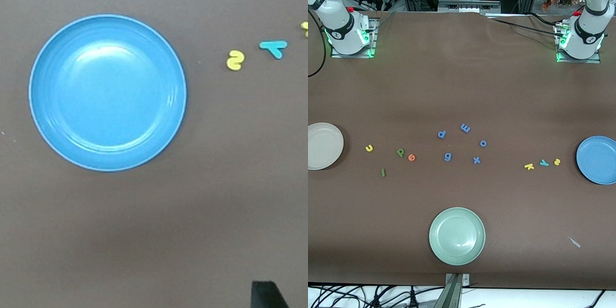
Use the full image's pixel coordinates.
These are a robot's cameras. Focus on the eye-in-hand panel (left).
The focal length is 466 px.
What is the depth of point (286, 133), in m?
0.62
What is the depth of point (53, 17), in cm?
59.4
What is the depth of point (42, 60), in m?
0.58
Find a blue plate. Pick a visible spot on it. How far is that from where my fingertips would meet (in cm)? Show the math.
Where the fingertips would meet: at (115, 292), depth ≈ 16.4 cm
Blue plate: at (107, 92), depth ≈ 60.0 cm
Ahead = object depth - fingertip depth = 60.0 - 16.4 = 43.6 cm
Right of the fingertips ≈ -3.8 cm
Down from the fingertips ≈ -9.3 cm
Total distance = sqrt(ahead^2 + right^2 + down^2) = sqrt(43.6^2 + (-3.8)^2 + (-9.3)^2) = 44.7 cm
